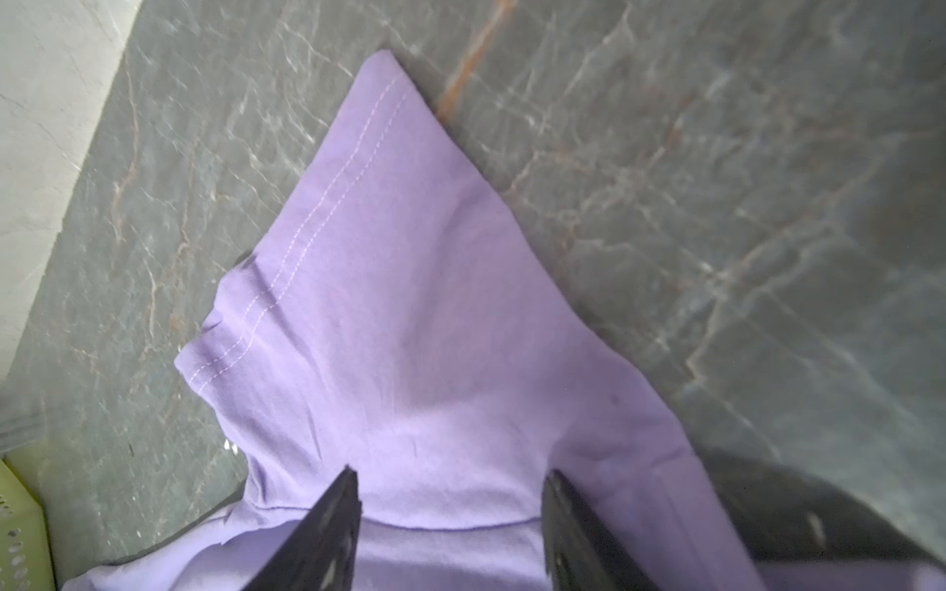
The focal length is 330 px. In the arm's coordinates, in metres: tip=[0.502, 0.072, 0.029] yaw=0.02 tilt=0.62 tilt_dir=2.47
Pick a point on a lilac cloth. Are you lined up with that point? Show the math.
Lilac cloth: pixel (395, 349)
Where the gripper would land if lowered straight down: (468, 461)
Offset right in the image ≈ -0.026 m
Offset up in the image ≈ 0.032 m
Image right, in the arm's axes = (cos(yaw), sin(yaw)) = (cos(0.02), sin(0.02)) = (1.000, 0.020)
Image up, in the arm's axes = (-sin(yaw), cos(yaw)) = (-0.020, 1.000)
Move = offset right × image right + offset up × image up = -0.026 × (1.000, 0.020) + 0.032 × (-0.020, 1.000) = (-0.027, 0.031) m
New position = tip + move = (0.502, 0.072) + (-0.027, 0.031) = (0.475, 0.103) m
Length of the move = √((-0.027)² + 0.031²) = 0.041 m
Lined up (within 0.02 m)? 0.041 ≥ 0.02, so no
